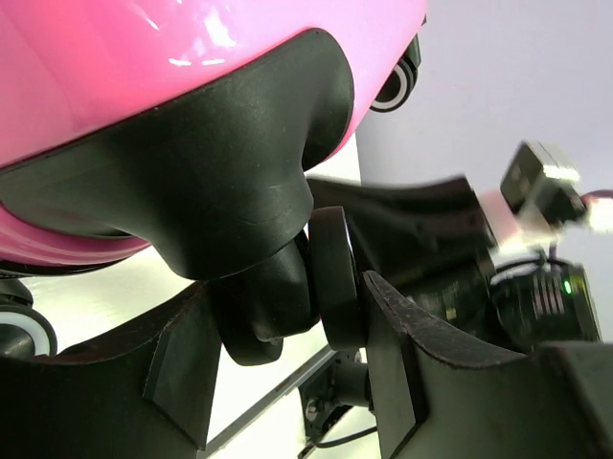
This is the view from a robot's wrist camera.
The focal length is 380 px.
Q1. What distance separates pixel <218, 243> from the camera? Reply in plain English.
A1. It's about 9.3 cm away.

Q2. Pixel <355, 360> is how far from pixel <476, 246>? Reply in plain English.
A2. 39.1 cm or so.

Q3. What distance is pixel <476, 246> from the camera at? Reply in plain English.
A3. Maybe 24.2 cm.

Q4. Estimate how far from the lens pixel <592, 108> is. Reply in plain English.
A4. 62.6 cm, roughly.

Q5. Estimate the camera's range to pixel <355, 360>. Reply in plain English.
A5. That's 58.2 cm.

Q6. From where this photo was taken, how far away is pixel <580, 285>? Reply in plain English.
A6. About 25.6 cm from the camera.

